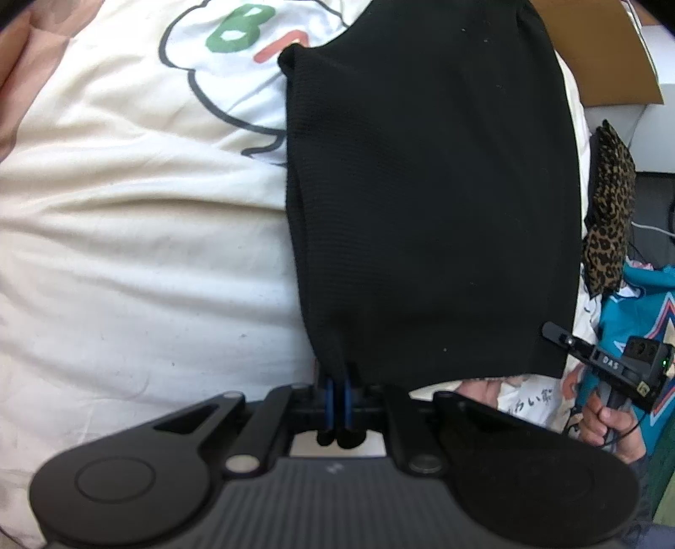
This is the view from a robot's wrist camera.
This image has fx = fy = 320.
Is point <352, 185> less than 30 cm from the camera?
Yes
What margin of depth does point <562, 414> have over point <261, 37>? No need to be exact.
About 28 cm
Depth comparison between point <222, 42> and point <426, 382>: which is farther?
Point <426, 382>
